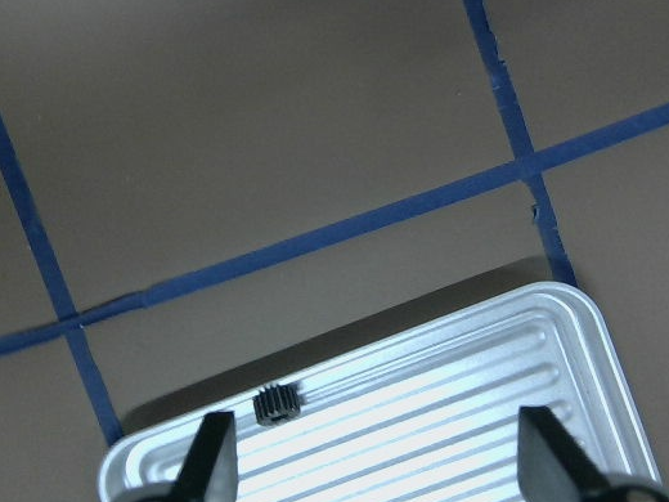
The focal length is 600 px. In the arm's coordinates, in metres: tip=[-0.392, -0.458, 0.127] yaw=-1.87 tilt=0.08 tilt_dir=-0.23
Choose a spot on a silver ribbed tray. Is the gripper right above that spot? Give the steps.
Silver ribbed tray: at (403, 436)
Spot straight below the gripper: (357, 327)
Error right in the picture ≈ 0.021 m
Error up in the picture ≈ -0.055 m
Picture right, in the arm's axes = (cos(yaw), sin(yaw)) = (cos(-1.87), sin(-1.87)) = (-0.295, -0.956)
Picture up, in the arm's axes = (-sin(yaw), cos(yaw)) = (0.956, -0.295)
Move = error right * picture right + error up * picture up = 0.021 * (-0.295, -0.956) + (-0.055) * (0.956, -0.295) = (-0.059, -0.004) m
New position = tip + move = (-0.392, -0.458) + (-0.059, -0.004) = (-0.451, -0.462) m
Length of the move = sqrt((-0.059)^2 + (-0.004)^2) = 0.059 m
Lined up (within 0.02 m)? 0.059 >= 0.02, so no
